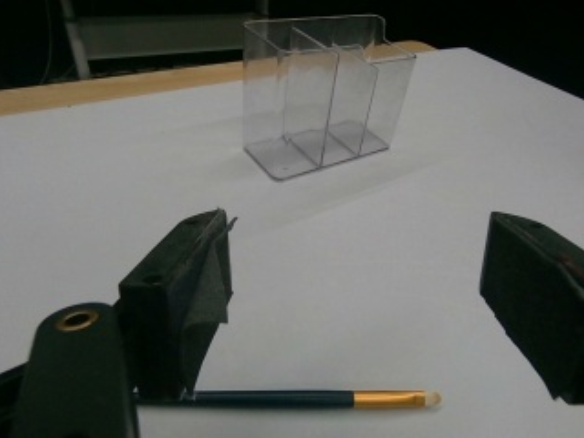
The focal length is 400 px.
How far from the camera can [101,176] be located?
29.6 centimetres

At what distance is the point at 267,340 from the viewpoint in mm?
206

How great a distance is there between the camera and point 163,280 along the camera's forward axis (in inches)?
2.71

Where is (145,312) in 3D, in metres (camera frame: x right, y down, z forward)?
(-0.025, 0.016, 0.069)

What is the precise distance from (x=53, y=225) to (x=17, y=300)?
0.189 ft

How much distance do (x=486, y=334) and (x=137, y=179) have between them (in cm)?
25.6

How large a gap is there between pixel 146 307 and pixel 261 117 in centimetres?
24.5

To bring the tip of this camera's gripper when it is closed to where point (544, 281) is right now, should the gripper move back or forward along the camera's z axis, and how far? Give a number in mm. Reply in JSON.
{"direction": "back", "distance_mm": 38}

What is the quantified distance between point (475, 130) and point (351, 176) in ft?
0.602

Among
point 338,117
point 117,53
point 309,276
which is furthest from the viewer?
point 117,53

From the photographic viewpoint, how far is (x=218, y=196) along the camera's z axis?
0.291m

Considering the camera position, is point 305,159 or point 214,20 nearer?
point 305,159

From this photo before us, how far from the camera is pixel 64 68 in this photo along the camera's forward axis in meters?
1.801

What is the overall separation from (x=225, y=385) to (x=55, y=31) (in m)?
1.640

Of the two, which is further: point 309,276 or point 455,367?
point 309,276

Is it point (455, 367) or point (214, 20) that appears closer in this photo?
point (455, 367)

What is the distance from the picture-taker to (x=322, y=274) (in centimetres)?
24.4

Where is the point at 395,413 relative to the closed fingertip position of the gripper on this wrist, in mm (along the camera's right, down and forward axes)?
(31, 85, 72)

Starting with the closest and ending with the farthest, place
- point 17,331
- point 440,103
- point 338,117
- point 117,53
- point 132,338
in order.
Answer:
point 132,338, point 17,331, point 338,117, point 440,103, point 117,53

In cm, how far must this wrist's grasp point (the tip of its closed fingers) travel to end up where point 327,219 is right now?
17.2

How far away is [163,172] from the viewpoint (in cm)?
30.8

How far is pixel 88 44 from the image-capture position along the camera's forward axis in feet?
5.035

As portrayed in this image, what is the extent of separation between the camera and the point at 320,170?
13.00 inches

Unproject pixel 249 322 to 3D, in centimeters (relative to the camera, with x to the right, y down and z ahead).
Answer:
(-2.3, 5.5, 21.3)

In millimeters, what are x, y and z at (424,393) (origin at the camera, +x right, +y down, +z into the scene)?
(65, 85, 189)

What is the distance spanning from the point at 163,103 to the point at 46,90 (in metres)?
0.139

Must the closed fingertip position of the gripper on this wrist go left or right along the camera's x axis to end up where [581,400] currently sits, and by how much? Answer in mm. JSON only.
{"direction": "right", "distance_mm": 35}
